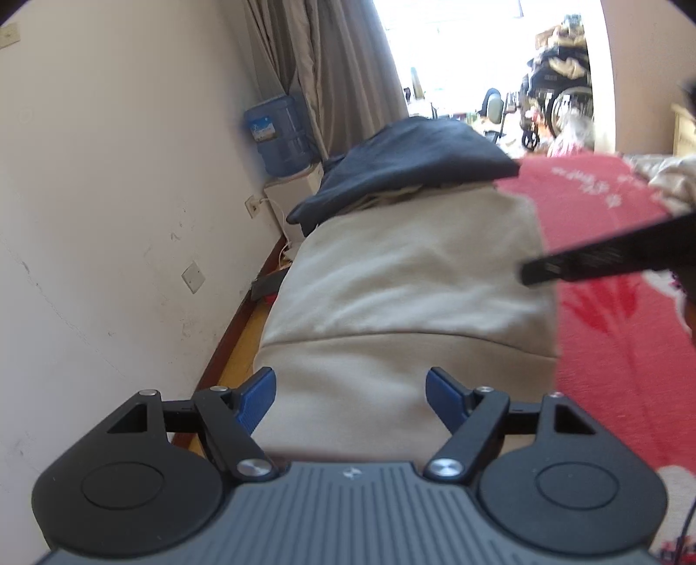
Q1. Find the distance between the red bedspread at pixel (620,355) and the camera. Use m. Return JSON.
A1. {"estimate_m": 0.258}

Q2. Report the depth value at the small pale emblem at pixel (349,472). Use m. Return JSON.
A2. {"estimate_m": 0.059}

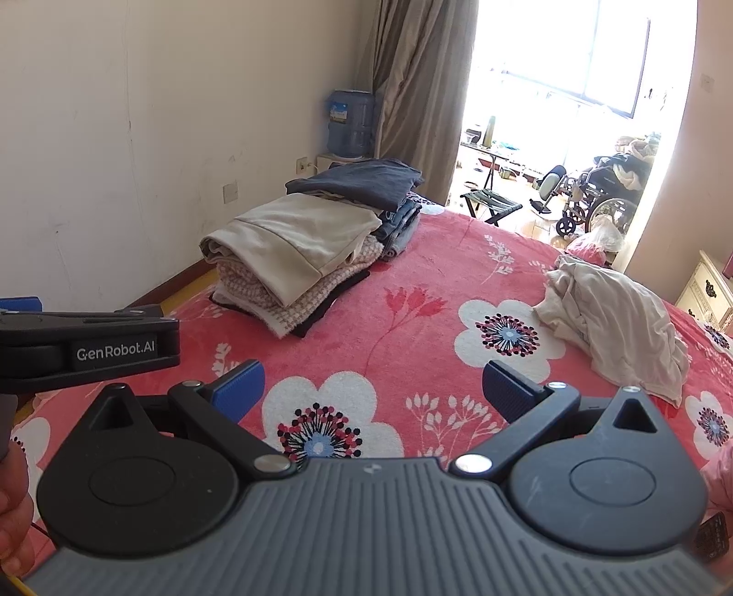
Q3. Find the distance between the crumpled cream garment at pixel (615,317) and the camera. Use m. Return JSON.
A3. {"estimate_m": 0.587}

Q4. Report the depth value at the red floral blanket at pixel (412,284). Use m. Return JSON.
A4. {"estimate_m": 0.739}

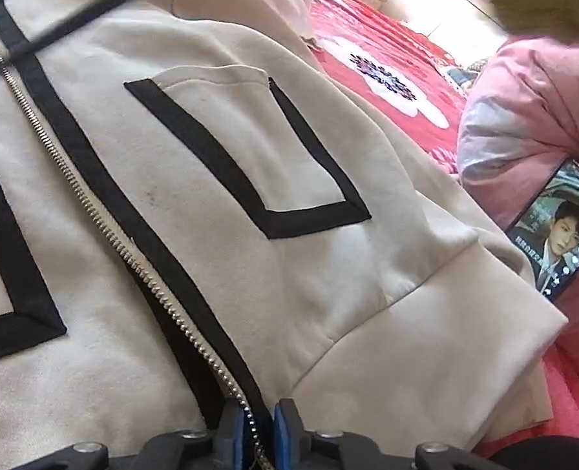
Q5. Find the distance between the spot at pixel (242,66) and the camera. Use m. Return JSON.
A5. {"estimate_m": 0.301}

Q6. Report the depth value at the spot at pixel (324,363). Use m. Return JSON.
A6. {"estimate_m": 0.193}

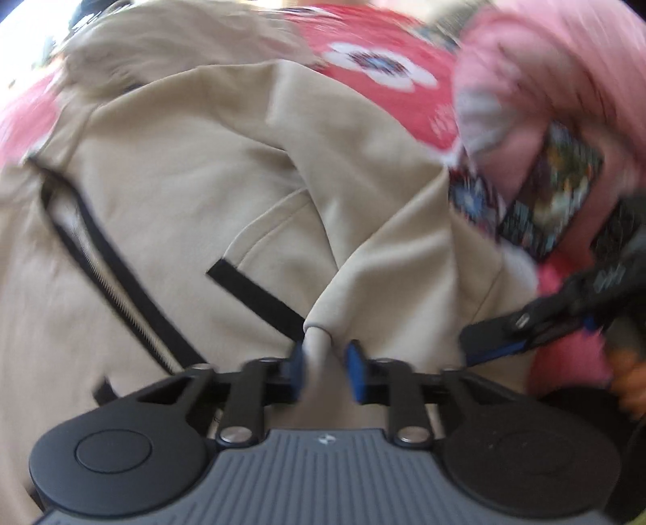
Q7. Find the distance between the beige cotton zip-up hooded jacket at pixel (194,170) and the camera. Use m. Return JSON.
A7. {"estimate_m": 0.216}

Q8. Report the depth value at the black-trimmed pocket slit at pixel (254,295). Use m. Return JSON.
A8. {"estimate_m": 0.175}

